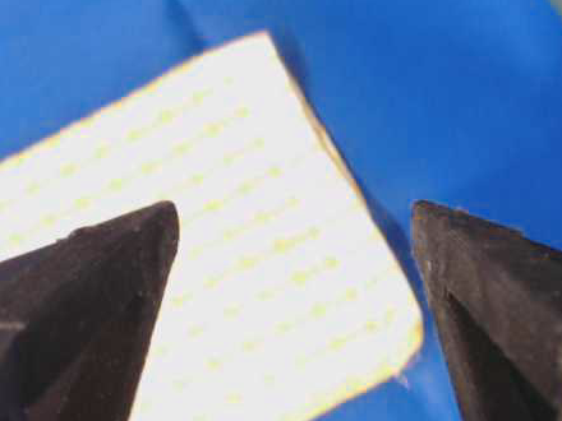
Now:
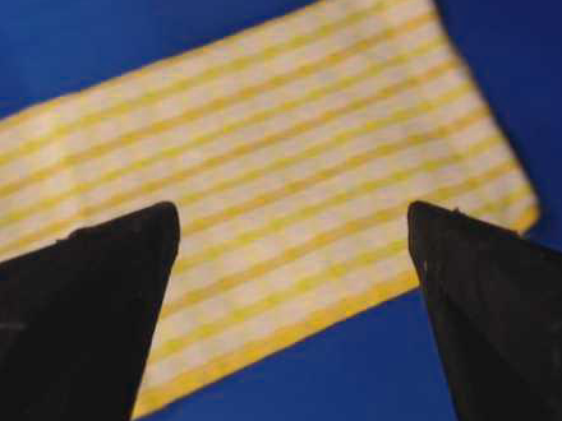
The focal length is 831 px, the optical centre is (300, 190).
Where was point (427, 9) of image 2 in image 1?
[286, 79]
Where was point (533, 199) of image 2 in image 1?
[417, 312]
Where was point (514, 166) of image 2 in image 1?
[395, 268]
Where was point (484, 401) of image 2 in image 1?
on the gripper
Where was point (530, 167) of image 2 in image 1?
[413, 271]
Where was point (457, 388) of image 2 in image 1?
on the gripper
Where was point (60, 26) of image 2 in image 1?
out of view
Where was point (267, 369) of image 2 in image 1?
out of view
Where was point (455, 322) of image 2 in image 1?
on the gripper
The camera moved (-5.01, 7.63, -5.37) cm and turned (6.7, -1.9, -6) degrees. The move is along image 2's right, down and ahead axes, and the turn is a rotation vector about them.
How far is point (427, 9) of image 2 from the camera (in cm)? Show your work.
In image 1: (286, 79)
Lens distortion: small
Without the rotation = (286, 79) rotated by (-6.7, 1.9, 6) degrees = (320, 177)
Parallax in y = 177 - 9 = 168 px
Pixels from centre = 177 - 190 = -13 px
Depth = (focal length * move down - pixels from centre * move ahead) / parallax = (831 * 7.63 - (-13) * (-5.37)) / 168 = (6340.53 - 69.81) / 168 = 6270.72 / 168 = 37.3 cm
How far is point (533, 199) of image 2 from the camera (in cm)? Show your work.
In image 1: (417, 312)
Lens distortion: small
Without the rotation = (417, 312) rotated by (-6.7, 1.9, 6) degrees = (430, 428)
Parallax in y = 428 - 199 = 229 px
Pixels from centre = 428 - 190 = 238 px
Depth = (focal length * move down - pixels from centre * move ahead) / parallax = (831 * 7.63 - 238 * (-5.37)) / 229 = (6340.53 - (-1278.06)) / 229 = 7618.59 / 229 = 33.3 cm
